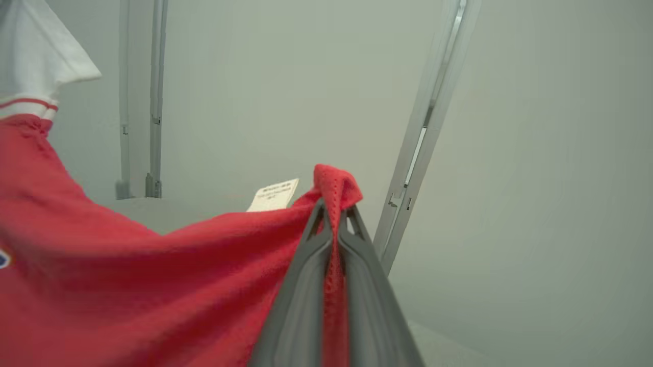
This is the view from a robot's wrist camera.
Taking depth into account, the spot at [192, 170] and the spot at [354, 145] are 21.1 in apart.
Measured from the camera, the spot at [192, 170] is 30.8 in away.
As for the spot at [500, 336] and the spot at [198, 81], the farther away is the spot at [198, 81].
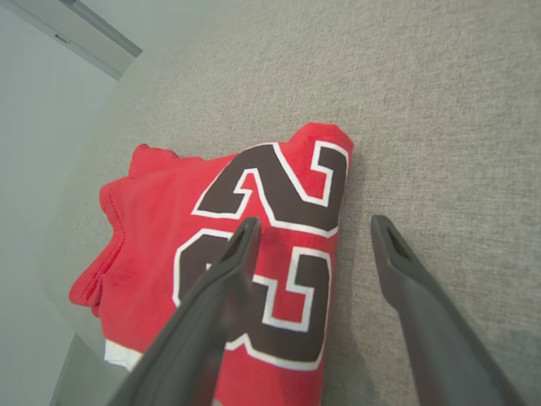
Taking depth into account, the spot at [254, 189] and the spot at [68, 120] are 33.5 in apart.
Measured from the camera, the spot at [339, 93] is 5.8 in away.
As for the spot at [284, 84] and the spot at [382, 76], the farther away is the spot at [284, 84].
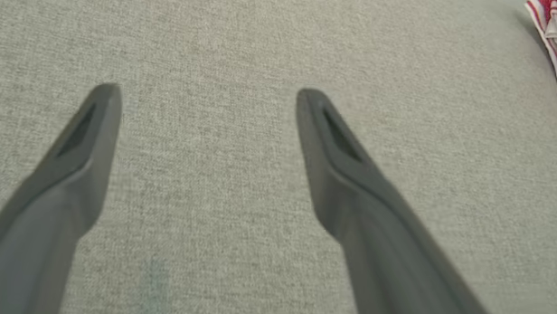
Taking depth into account, the spot at [453, 33] and the spot at [262, 128] are 8.6 in apart.
Measured from the camera, the spot at [333, 156] is 3.7 in away.
As for the spot at [453, 33] and the spot at [32, 235], the farther away is the spot at [453, 33].
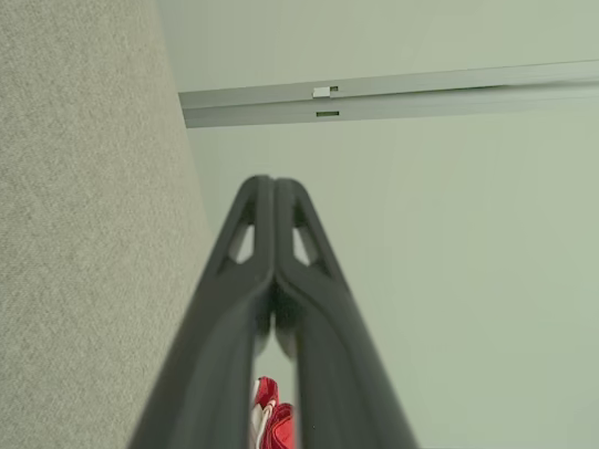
Taking depth into account, the spot at [27, 325] and the spot at [400, 24] are 19.5 in apart.
Measured from the camera, the spot at [71, 164] is 9.1 in away.
As for the spot at [520, 313] and the spot at [27, 325], the farther away is the spot at [520, 313].
